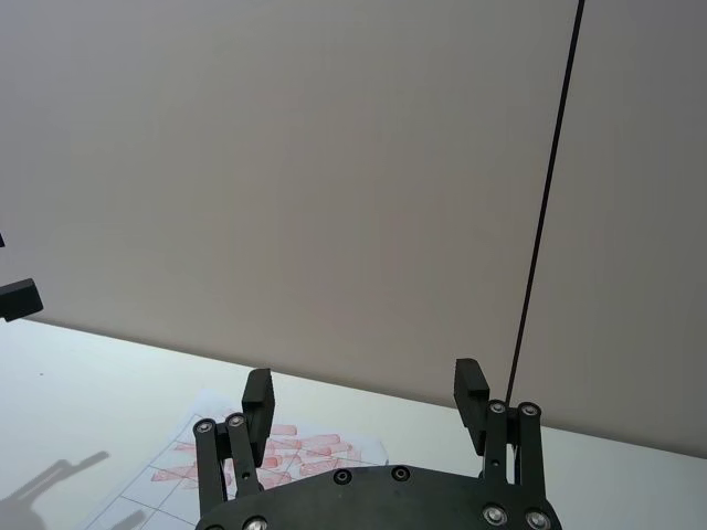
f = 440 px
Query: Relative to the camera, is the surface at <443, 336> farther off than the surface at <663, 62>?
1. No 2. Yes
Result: 2
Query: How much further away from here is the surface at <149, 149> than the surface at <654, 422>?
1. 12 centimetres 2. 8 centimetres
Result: 2
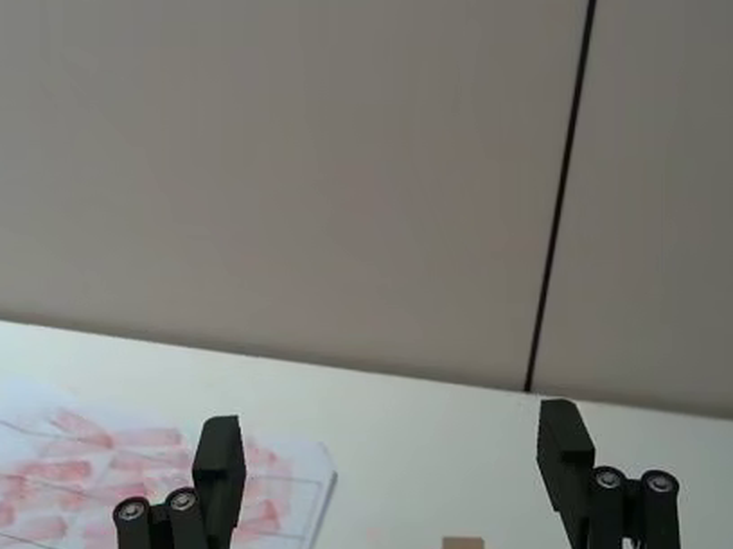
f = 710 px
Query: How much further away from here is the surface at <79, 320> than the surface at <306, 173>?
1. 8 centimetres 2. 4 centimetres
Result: 1
